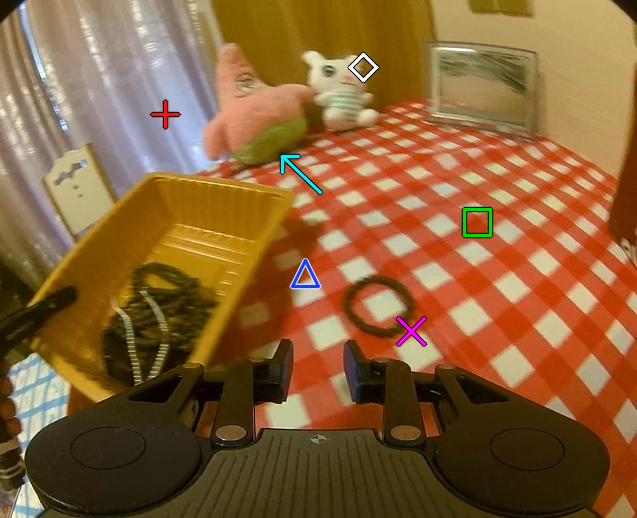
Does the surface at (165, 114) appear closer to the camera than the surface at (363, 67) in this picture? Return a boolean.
false
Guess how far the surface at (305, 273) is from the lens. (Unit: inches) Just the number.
11.8
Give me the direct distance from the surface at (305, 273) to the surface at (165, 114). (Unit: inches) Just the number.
51.9
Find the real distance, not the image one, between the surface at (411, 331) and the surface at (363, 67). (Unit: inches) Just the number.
23.6
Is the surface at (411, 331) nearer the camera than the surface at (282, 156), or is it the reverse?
surface at (411, 331)
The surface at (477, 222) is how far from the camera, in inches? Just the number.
11.4
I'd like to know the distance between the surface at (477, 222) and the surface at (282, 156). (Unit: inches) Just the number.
14.8
